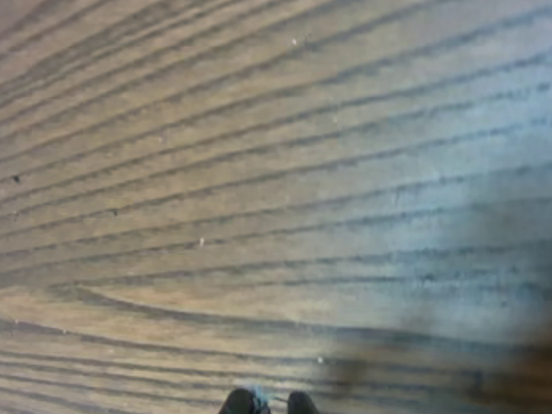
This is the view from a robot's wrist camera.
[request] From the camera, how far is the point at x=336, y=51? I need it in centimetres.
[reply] I'd estimate 13.3 cm.
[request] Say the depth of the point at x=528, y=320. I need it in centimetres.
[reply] 10.8 cm.
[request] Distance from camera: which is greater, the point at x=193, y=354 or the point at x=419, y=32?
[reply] the point at x=193, y=354
